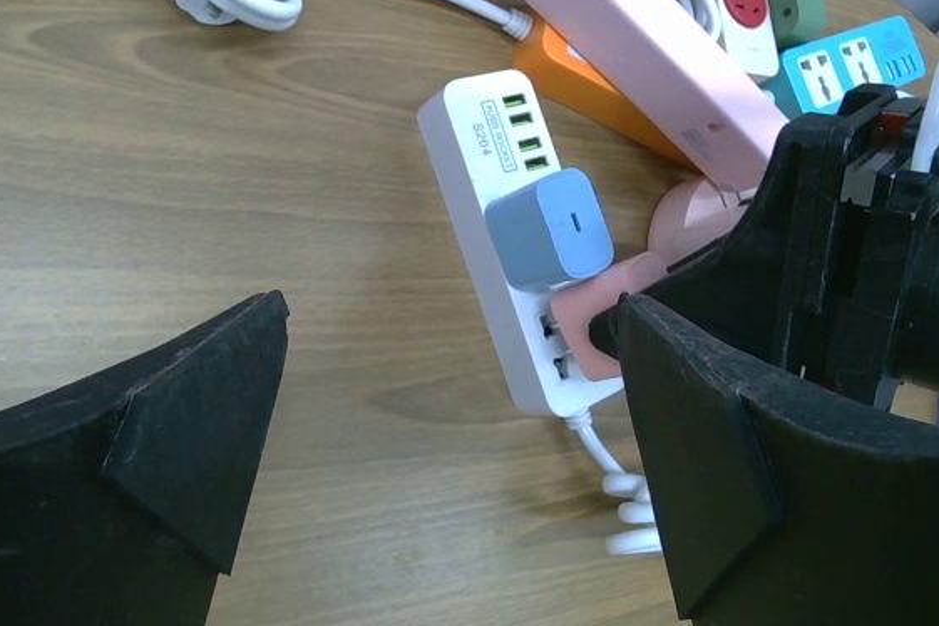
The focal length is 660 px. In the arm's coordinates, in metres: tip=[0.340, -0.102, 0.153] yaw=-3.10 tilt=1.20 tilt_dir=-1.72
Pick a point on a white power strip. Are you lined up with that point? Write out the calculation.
White power strip: pixel (484, 131)
Where the gripper would land, going straight down: (312, 353)
Error right in the image ≈ 0.063 m
Error up in the image ≈ 0.097 m
Image right, in the arm's axes = (cos(yaw), sin(yaw)) = (cos(-3.10), sin(-3.10)) = (-0.999, -0.042)
Image up, in the arm's axes = (-sin(yaw), cos(yaw)) = (0.042, -0.999)
Move = error right · image right + error up · image up = 0.063 · (-0.999, -0.042) + 0.097 · (0.042, -0.999) = (-0.059, -0.100) m
Target = tip + move = (0.340, -0.102) + (-0.059, -0.100) = (0.281, -0.202) m
Distance to move = √((-0.059)² + (-0.100)²) = 0.116 m
Lined up (within 0.02 m)? 0.116 ≥ 0.02, so no
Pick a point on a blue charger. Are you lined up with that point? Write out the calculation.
Blue charger: pixel (548, 228)
Where the gripper would land, going straight down: (312, 353)
Error right in the image ≈ 0.070 m
Error up in the image ≈ 0.043 m
Image right, in the arm's axes = (cos(yaw), sin(yaw)) = (cos(-3.10), sin(-3.10)) = (-0.999, -0.042)
Image up, in the arm's axes = (-sin(yaw), cos(yaw)) = (0.042, -0.999)
Move = error right · image right + error up · image up = 0.070 · (-0.999, -0.042) + 0.043 · (0.042, -0.999) = (-0.068, -0.046) m
Target = tip + move = (0.340, -0.102) + (-0.068, -0.046) = (0.272, -0.148) m
Distance to move = √((-0.068)² + (-0.046)²) = 0.082 m
Lined up (within 0.02 m)? 0.082 ≥ 0.02, so no
